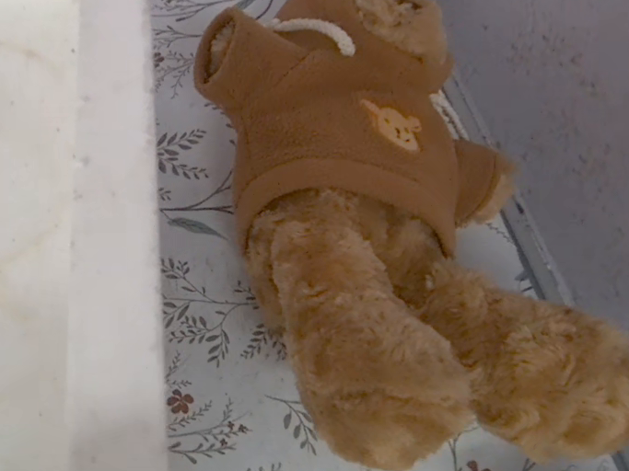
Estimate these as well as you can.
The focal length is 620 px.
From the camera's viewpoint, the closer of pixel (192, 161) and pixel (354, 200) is pixel (354, 200).
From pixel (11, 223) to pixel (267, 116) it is 9 in.
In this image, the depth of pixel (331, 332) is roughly 11 in.
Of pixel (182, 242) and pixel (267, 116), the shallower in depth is pixel (267, 116).
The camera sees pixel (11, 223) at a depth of 5 in.
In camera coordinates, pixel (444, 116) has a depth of 17 in.
